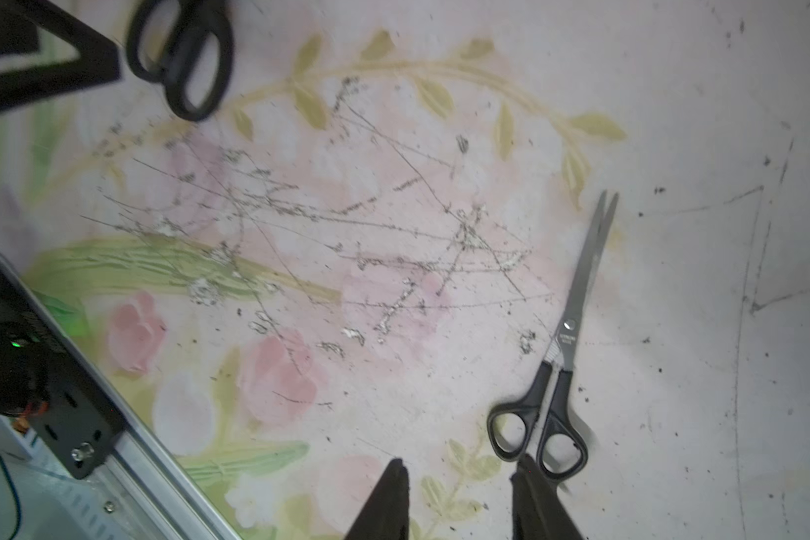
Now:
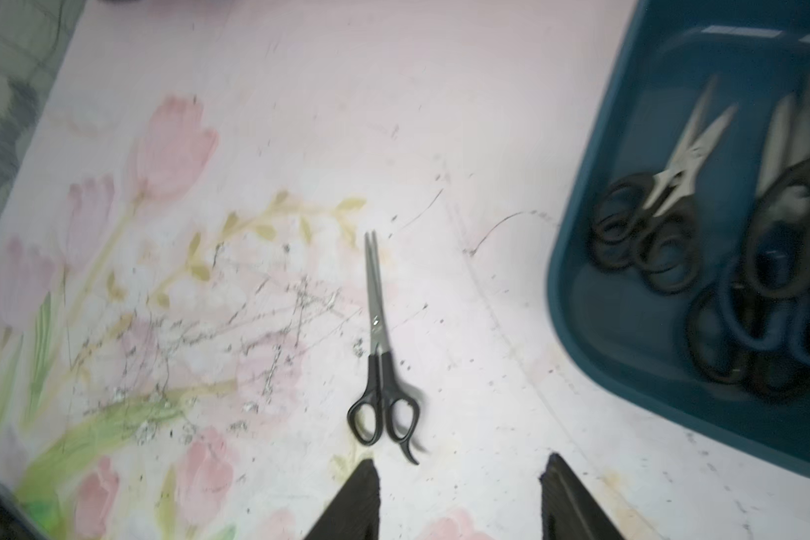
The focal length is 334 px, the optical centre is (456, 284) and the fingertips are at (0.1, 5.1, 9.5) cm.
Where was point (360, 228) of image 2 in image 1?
[596, 178]
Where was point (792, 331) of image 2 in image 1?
out of view
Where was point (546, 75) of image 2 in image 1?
out of view
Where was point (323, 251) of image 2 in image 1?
[522, 181]
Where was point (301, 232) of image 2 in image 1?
[495, 130]
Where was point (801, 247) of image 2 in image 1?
out of view
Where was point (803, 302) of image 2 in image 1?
out of view
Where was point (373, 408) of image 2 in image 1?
[524, 422]
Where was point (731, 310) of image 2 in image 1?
out of view
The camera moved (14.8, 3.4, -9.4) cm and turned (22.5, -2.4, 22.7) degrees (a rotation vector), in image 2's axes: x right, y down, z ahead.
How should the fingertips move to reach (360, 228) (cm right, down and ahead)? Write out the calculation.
In image 1: (596, 178)
Lens distortion: small
Without the rotation = (596, 178) rotated by (-22.5, 2.4, -22.7) degrees = (577, 263)
Parallax in x = 577 - 360 = 217 px
Pixels from centre = 577 - 456 = 121 px
Depth = (focal length * move right - pixels from centre * move ahead) / parallax = (334 * 14.8 - 121 * (-9.4)) / 217 = (4943.2 - (-1137.4)) / 217 = 6080.6 / 217 = 28.0 cm
Right of the camera: about -8.1 cm
Down from the camera: about -4.4 cm
From the fingertips = (right, down, depth) - fingertips = (-8.1, -4.4, 28.0) - (0.1, 5.1, 9.5) = (-8.2, -9.5, 18.5) cm
Between the fingers? no
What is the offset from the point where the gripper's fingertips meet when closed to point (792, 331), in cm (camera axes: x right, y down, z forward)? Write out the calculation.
In image 1: out of view, so can't triangulate
Depth: about 16.9 cm
Right of the camera: about 17.1 cm
Down from the camera: about 2.2 cm
From the fingertips = (right, down, depth) - fingertips = (17.1, 2.2, 16.9) - (0.1, 5.1, 9.5) = (17.0, -2.9, 7.4) cm
Between the fingers? no
